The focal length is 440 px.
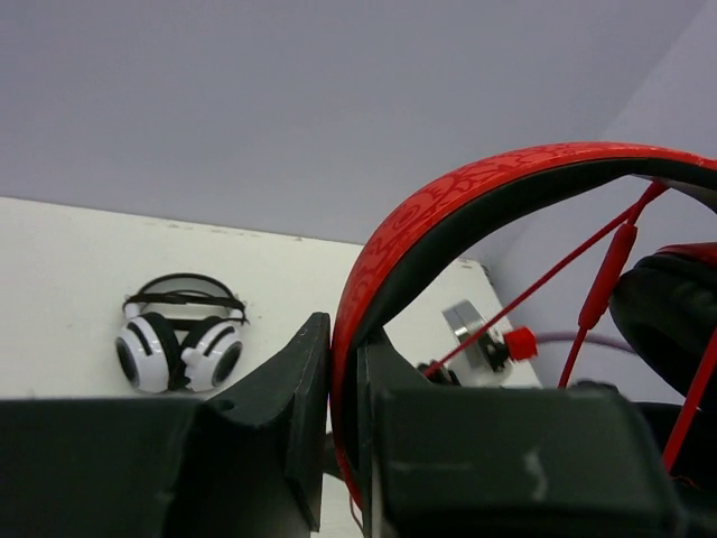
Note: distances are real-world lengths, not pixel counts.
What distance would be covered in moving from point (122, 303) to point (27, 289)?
0.12 m

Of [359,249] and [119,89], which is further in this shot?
[359,249]

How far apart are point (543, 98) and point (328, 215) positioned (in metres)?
0.44

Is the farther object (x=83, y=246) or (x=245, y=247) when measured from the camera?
(x=245, y=247)

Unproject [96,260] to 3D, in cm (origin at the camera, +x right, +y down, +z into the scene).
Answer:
(-40.5, -2.2, 66.4)

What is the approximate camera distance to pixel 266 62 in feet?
2.04

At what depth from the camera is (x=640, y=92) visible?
77.7 centimetres

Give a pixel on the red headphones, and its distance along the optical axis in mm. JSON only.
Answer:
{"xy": [448, 214], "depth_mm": 106}

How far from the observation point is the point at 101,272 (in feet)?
2.15

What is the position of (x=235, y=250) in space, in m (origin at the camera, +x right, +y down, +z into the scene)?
(-0.226, -0.043, 0.787)

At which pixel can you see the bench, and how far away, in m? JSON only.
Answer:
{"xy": [56, 259], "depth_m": 0.639}

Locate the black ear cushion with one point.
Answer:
(672, 318)

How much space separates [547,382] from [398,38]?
685mm

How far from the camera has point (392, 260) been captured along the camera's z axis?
108 mm

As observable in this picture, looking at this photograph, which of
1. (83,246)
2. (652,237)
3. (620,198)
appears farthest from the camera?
(620,198)

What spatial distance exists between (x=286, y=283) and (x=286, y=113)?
0.28 meters

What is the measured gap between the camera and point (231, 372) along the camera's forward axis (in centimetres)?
62.3

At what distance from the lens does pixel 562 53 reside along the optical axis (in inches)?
27.72

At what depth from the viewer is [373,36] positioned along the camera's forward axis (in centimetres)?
62.6

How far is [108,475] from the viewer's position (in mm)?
31
